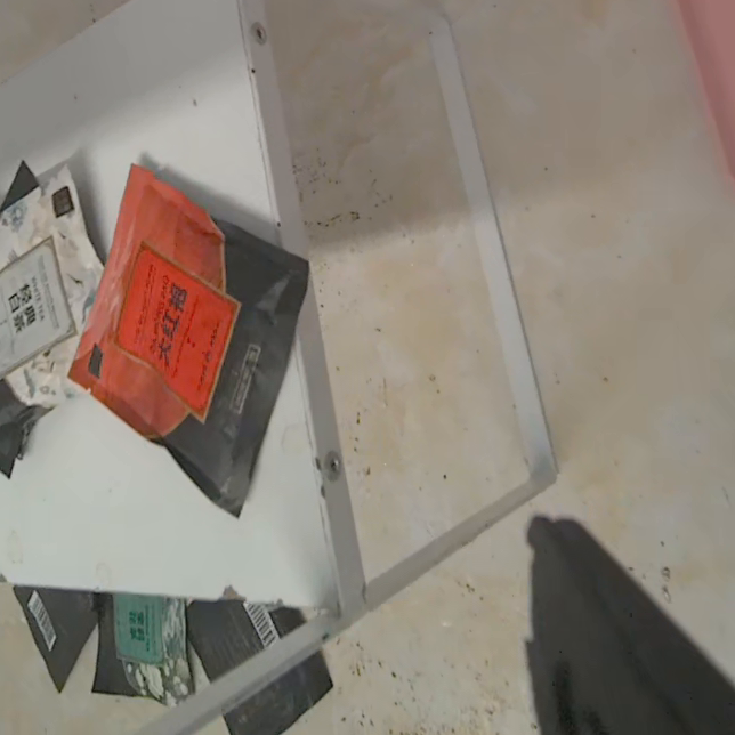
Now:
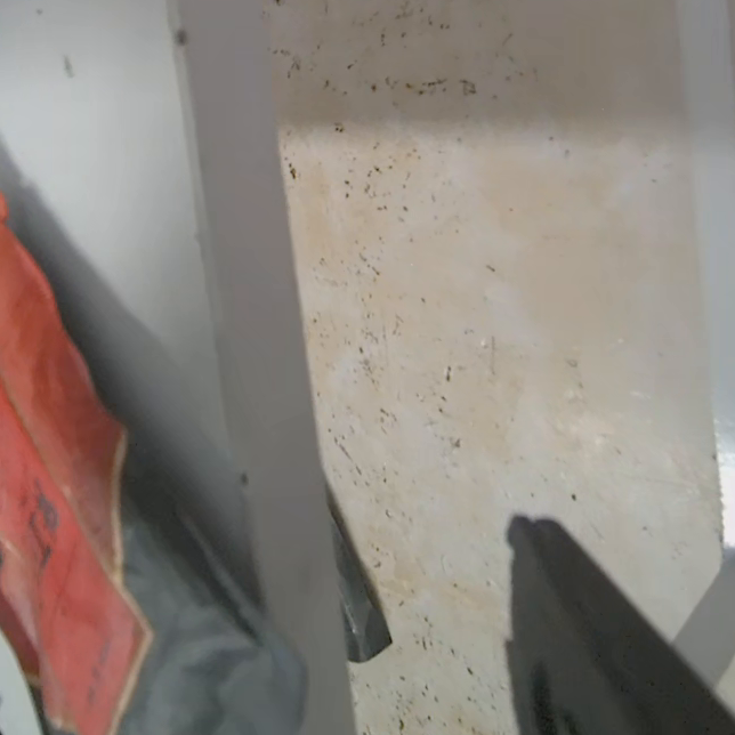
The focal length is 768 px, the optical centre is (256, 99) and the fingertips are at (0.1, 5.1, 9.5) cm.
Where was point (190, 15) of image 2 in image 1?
[256, 65]
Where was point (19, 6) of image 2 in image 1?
[166, 88]
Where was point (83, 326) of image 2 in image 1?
[204, 201]
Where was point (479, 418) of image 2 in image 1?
[381, 444]
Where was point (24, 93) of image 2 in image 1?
[164, 125]
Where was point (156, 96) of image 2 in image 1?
[242, 99]
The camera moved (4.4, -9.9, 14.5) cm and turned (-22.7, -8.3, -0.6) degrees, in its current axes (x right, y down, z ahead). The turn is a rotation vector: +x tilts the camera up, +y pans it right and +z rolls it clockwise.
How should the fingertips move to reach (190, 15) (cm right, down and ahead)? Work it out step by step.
In image 1: (256, 65)
Lens distortion: small
Corrected for the turn = (256, 65) rotated by (22.7, 8.3, 0.6) degrees = (378, -265)
Shift in y = -265 − 15 = -280 px
Pixels from centre = -265 − 99 = -364 px
Depth = (focal length × move down − pixels from centre × move ahead) ÷ shift = (768 × (-9.9) − (-364) × 14.5) ÷ (-280) = (-7603.2 − (-5278)) ÷ (-280) = -2325.2 ÷ (-280) = 8.3 cm
Right of the camera = (x − centre x) × depth ÷ focal length = (190 − 256) × 8.3 ÷ 768 = -0.7 cm
Down from the camera = (y − centre y) × depth ÷ focal length = (15 − 99) × 8.3 ÷ 768 = -0.9 cm
Offset = (right, down, depth) − fingertips = (-0.7, -0.9, 8.3) − (0.1, 5.1, 9.5) = (-0.8, -6.0, -1.2) cm
Between the fingers? no
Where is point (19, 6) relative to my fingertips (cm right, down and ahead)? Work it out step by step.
In image 1: (166, 88)
Lens distortion: small
Corrected for the turn = (166, 88) rotated by (22.7, 8.3, 0.6) degrees = (278, -235)
Shift in x = 278 − 19 = 259 px
Pixels from centre = 278 − 256 = 22 px
Depth = (focal length × move right − pixels from centre × move ahead) ÷ shift = (768 × 4.4 − 22 × 14.5) ÷ 259 = (3379.2 − 319) ÷ 259 = 3060.2 ÷ 259 = 11.8 cm
Right of the camera = (x − centre x) × depth ÷ focal length = (19 − 256) × 11.8 ÷ 768 = -3.6 cm
Down from the camera = (y − centre y) × depth ÷ focal length = (6 − 99) × 11.8 ÷ 768 = -1.4 cm
Offset = (right, down, depth) − fingertips = (-3.6, -1.4, 11.8) − (0.1, 5.1, 9.5) = (-3.7, -6.5, 2.3) cm
Between the fingers? no
